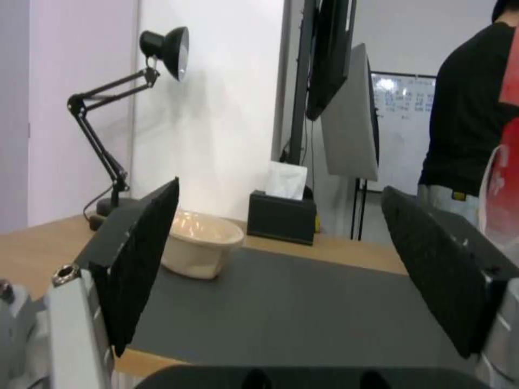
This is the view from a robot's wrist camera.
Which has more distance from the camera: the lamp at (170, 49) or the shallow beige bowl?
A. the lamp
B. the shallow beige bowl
A.
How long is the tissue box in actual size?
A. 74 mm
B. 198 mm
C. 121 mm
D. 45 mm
B.
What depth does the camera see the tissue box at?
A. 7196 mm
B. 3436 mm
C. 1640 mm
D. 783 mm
D.
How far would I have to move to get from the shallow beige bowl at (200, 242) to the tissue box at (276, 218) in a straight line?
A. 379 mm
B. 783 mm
A.
